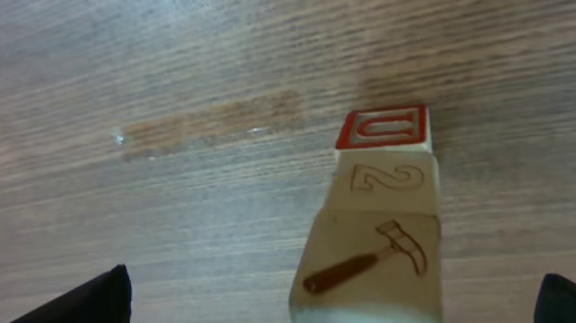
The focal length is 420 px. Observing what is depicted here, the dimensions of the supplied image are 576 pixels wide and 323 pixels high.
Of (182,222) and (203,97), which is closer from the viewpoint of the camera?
(203,97)

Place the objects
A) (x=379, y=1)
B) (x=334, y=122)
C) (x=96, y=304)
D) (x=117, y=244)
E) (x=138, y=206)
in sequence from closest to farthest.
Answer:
(x=96, y=304), (x=379, y=1), (x=334, y=122), (x=138, y=206), (x=117, y=244)

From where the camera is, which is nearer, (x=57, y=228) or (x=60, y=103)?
(x=60, y=103)

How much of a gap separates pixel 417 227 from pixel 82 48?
15.1 cm

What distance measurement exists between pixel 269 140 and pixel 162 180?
60 mm

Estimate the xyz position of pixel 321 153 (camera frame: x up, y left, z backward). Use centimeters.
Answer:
(0.3, -1.4, -17.2)

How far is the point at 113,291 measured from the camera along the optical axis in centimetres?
9.4

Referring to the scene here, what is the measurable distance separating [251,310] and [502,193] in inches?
5.83

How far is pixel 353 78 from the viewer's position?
150mm

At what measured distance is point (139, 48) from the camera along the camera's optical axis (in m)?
0.17

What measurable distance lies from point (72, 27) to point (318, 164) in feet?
0.37

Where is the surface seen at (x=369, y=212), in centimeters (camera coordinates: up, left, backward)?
(-1.3, -2.1, -10.6)

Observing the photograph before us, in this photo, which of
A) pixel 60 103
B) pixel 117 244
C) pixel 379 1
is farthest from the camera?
pixel 117 244

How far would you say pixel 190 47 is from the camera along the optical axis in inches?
6.40

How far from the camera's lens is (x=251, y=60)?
15.8 cm

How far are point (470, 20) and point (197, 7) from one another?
95 millimetres

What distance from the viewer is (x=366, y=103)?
0.506 ft

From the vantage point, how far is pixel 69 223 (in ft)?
0.78

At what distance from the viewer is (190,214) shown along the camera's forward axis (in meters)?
0.21

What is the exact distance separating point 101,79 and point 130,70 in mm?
15

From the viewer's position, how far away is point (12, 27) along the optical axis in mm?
181

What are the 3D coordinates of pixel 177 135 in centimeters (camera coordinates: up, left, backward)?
(1.1, 4.7, -18.7)

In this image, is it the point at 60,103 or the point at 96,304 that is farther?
the point at 60,103
